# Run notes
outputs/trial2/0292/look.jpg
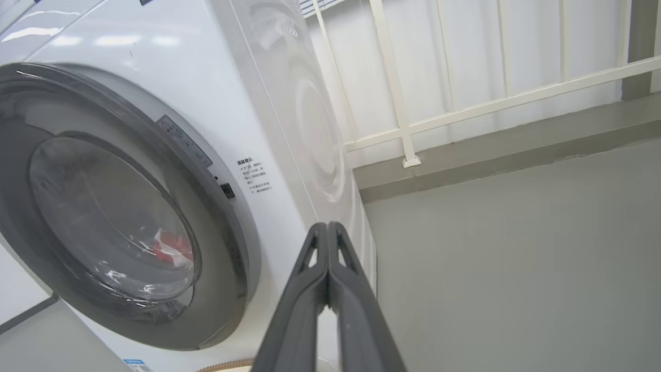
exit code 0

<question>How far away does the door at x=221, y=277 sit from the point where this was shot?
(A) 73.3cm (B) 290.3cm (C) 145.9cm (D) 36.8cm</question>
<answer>(D)</answer>
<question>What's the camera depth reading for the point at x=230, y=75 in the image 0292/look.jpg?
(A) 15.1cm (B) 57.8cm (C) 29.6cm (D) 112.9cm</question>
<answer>(C)</answer>
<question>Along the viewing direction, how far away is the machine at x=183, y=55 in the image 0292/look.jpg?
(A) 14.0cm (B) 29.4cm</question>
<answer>(B)</answer>
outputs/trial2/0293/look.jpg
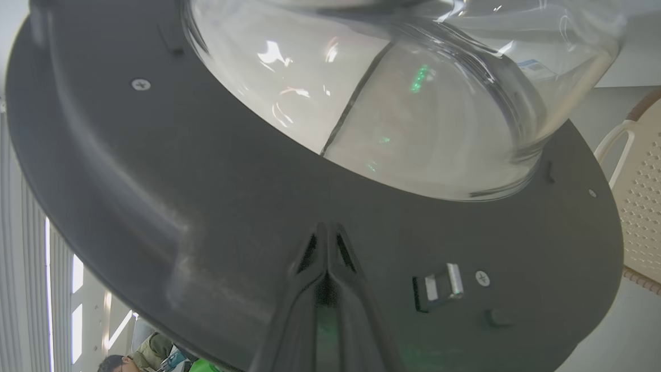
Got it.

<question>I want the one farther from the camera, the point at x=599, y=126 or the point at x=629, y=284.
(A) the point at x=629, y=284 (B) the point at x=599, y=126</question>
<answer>(B)</answer>
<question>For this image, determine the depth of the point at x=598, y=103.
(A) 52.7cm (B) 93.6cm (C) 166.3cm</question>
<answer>(A)</answer>
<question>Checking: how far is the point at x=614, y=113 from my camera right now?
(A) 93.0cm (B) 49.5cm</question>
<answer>(B)</answer>
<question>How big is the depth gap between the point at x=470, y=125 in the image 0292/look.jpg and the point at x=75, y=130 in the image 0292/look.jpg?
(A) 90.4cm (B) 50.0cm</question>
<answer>(A)</answer>
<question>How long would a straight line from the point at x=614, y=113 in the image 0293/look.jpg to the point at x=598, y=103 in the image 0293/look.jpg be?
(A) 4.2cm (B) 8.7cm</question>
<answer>(A)</answer>
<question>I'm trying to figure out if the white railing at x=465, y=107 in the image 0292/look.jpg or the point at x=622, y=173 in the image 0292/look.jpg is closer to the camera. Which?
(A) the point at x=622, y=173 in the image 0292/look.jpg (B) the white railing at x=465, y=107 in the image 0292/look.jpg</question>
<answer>(A)</answer>
